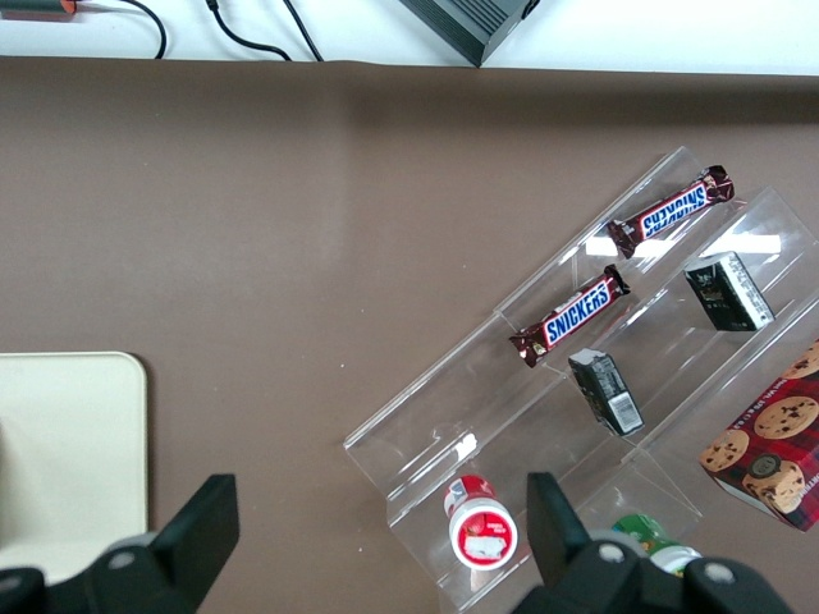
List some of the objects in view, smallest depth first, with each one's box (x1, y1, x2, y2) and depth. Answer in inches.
1. white red-labeled bottle: [444, 475, 518, 571]; 15.3 in
2. small black box: [568, 349, 644, 436]; 17.5 in
3. chocolate candy bar: [685, 252, 774, 331]; 17.8 in
4. chocolate candy bar: [509, 265, 631, 367]; 20.6 in
5. chocolate candy bar: [607, 165, 735, 258]; 22.3 in
6. clear plastic organizer tray: [346, 148, 816, 611]; 23.4 in

